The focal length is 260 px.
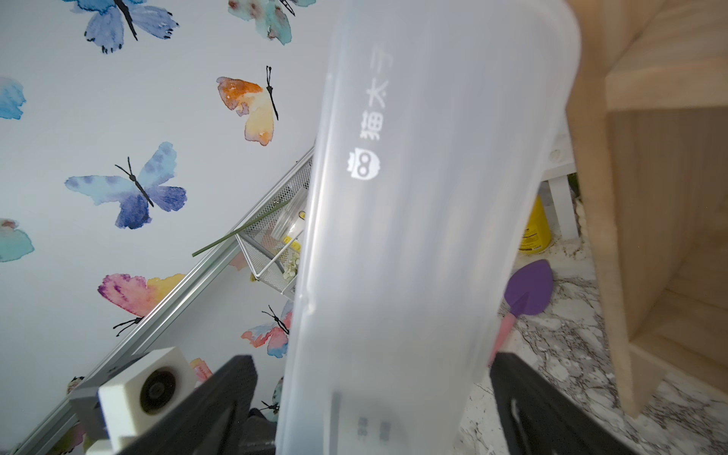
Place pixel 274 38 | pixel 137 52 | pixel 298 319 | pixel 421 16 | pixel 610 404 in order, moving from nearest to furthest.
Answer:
1. pixel 421 16
2. pixel 298 319
3. pixel 610 404
4. pixel 137 52
5. pixel 274 38

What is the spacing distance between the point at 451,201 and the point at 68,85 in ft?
1.81

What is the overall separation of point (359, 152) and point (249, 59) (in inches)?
18.93

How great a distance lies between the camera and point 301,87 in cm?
48.4

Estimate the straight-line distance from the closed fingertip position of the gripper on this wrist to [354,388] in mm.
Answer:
10

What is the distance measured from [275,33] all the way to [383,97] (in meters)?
0.50

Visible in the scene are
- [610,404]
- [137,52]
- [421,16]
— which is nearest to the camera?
[421,16]

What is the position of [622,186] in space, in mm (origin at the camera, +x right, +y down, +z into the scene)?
(130, -19, 129)

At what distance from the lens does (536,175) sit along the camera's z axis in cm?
8.3

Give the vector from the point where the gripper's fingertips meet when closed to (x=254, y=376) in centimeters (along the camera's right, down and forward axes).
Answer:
(-5.0, 1.2, 1.9)

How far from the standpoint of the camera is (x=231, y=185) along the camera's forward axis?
46.2 centimetres

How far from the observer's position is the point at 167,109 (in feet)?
1.32

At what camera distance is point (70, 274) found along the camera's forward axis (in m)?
0.39

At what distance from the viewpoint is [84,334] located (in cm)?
41.1

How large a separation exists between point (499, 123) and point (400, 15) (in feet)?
0.13

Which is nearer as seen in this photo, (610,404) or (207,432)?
(207,432)

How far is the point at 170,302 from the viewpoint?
0.41 m

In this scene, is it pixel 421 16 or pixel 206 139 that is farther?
pixel 206 139

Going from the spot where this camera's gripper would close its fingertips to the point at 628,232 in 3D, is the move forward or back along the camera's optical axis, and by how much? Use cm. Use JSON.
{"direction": "forward", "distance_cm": 5.2}

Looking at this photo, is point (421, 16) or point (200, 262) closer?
point (421, 16)

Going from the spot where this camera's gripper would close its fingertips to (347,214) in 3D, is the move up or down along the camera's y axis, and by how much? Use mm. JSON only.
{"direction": "up", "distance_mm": 54}

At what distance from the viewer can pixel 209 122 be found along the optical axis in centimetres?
43.0

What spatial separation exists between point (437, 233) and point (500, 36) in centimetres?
5.6

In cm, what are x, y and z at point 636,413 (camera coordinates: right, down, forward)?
(33.4, 21.6, 31.3)

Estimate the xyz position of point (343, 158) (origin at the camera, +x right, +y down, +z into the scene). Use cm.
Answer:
(-0.7, -2.0, 8.0)

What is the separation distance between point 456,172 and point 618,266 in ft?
0.51

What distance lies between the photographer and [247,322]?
20.90 inches
